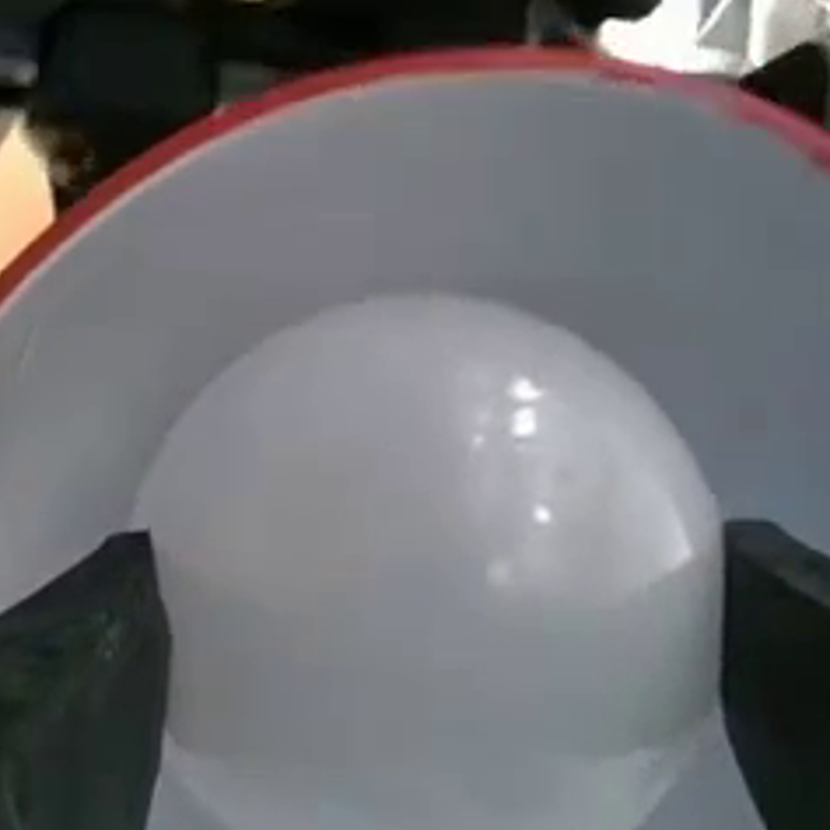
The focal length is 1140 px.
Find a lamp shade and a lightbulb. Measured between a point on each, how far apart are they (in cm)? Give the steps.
Lamp shade: pixel (439, 271), depth ≈ 10.5 cm
Lightbulb: pixel (432, 523), depth ≈ 9.4 cm
Offset in the image plane ≈ 2.2 cm
Depth offset = 10.5 - 9.4 = 1.1 cm
Distance = √(offset in the image plane² + depth offset²) = √(2.2² + 1.1²) = 2.5 cm
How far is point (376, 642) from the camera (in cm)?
9.5
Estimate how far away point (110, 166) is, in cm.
16.2
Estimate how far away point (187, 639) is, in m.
0.098
